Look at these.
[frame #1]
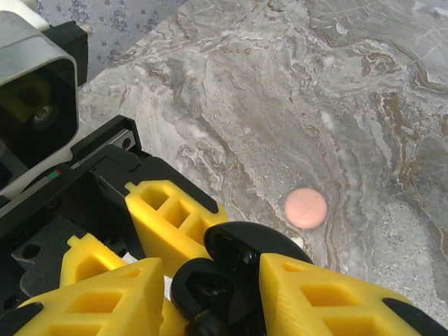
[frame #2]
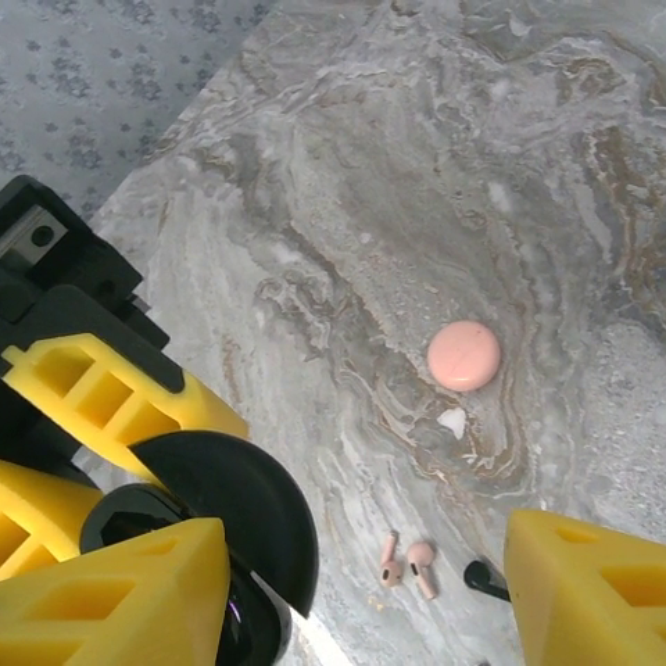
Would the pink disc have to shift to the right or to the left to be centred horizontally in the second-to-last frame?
Left.
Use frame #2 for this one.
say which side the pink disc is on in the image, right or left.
Right.
